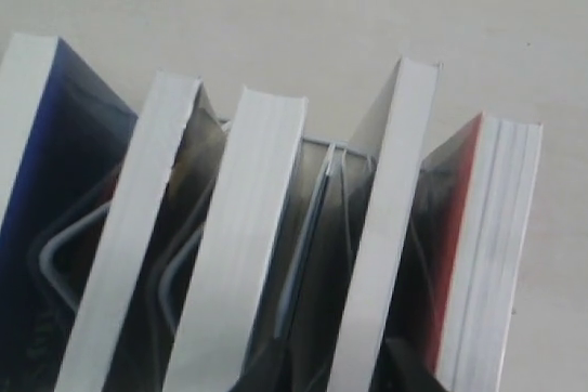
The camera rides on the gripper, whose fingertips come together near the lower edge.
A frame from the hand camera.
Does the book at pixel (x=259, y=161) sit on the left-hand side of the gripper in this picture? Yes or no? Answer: yes
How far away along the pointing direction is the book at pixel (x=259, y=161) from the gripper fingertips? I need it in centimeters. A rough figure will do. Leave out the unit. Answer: 3
